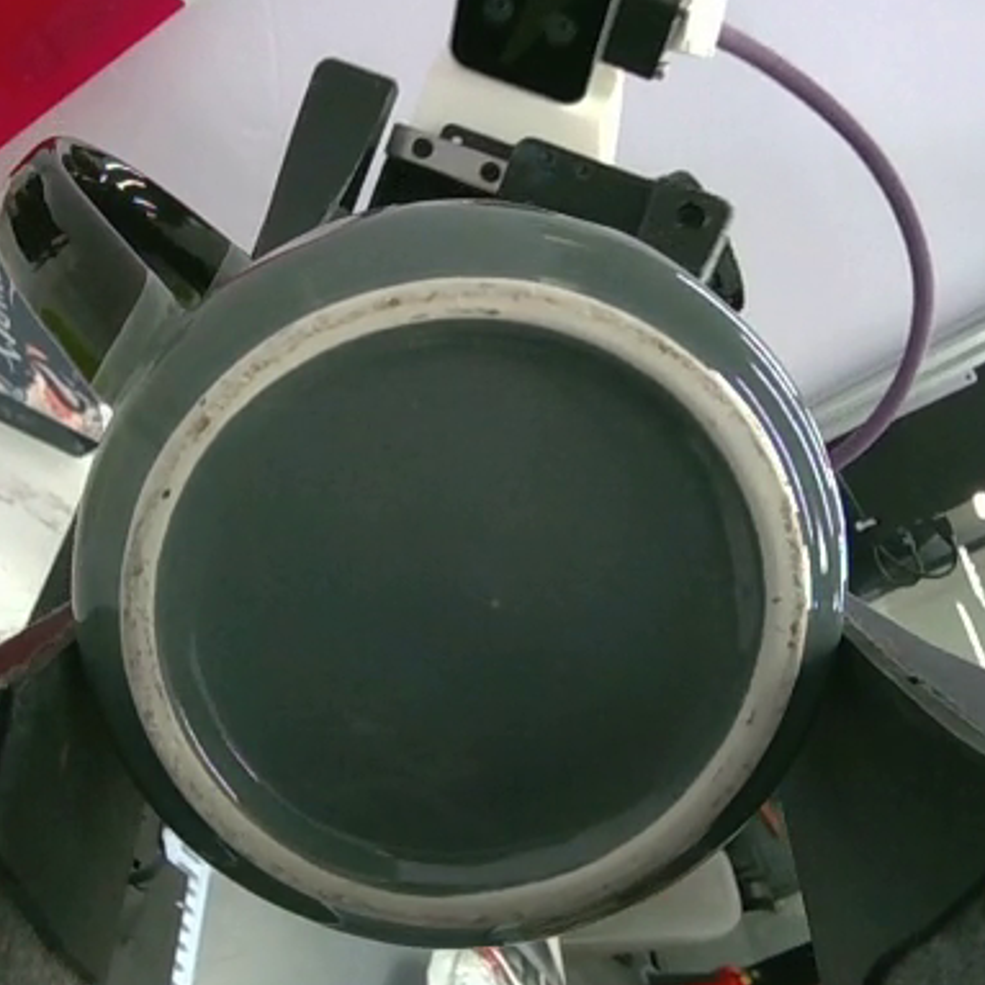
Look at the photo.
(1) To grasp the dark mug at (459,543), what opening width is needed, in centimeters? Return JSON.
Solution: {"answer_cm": 8.0}
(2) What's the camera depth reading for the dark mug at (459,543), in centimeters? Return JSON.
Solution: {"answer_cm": 10.3}
